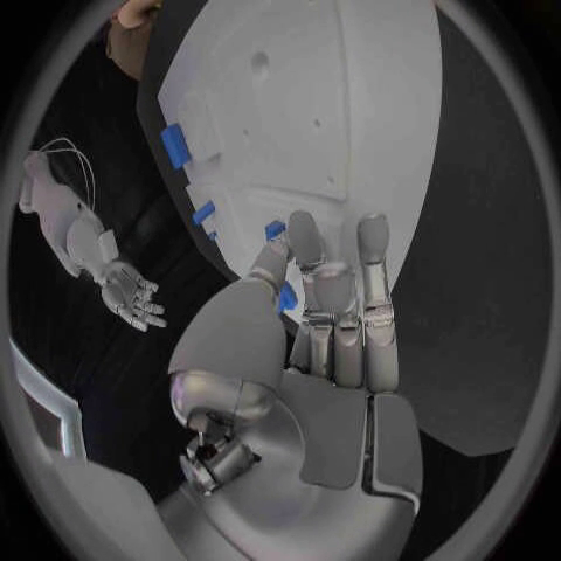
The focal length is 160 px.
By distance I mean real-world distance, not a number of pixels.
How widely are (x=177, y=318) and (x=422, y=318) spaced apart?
43.29 inches

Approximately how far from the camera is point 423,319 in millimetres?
109

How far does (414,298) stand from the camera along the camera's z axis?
10.8 centimetres

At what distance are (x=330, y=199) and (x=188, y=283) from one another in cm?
115.4

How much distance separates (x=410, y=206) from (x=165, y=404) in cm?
98.2

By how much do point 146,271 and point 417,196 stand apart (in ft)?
4.765

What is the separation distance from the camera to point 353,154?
0.079m

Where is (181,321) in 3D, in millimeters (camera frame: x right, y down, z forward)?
(-616, 200, 840)

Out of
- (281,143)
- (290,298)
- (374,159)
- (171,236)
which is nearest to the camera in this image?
(374,159)

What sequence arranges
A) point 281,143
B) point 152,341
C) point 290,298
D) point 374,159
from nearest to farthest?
point 374,159
point 281,143
point 290,298
point 152,341

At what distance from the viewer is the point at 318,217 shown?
120mm

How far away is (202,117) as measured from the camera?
0.124 meters

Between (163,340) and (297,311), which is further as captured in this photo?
(163,340)

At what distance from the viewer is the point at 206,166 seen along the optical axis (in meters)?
0.193

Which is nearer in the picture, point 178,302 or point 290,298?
point 290,298

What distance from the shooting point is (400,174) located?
0.221 ft

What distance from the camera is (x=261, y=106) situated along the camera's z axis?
3.46 inches

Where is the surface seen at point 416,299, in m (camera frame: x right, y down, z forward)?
(0.115, 0.013, 0.106)

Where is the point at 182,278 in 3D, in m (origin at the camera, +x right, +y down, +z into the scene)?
(-0.750, -0.014, 1.053)

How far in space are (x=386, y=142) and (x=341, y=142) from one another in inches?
1.01

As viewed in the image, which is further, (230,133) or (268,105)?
(230,133)

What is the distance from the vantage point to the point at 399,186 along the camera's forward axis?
7.1cm

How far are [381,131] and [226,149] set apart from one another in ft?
0.493
